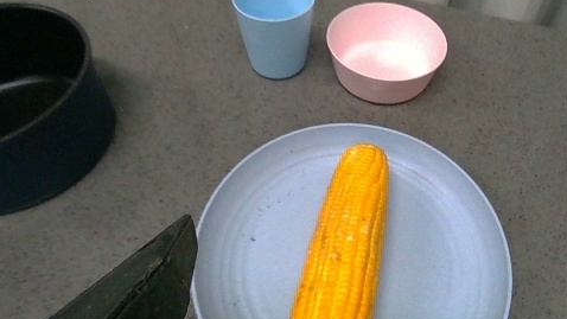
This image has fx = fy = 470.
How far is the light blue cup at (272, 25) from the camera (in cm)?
44.4
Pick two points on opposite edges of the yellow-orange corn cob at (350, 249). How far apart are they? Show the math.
Real size ≈ 4.8 cm
Edges: (312, 240), (381, 257)
Size in pixels = √((381 − 312)² + (257 − 240)²) = 71 px
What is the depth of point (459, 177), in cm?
38.2
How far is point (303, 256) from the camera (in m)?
0.35
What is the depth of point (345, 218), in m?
0.32
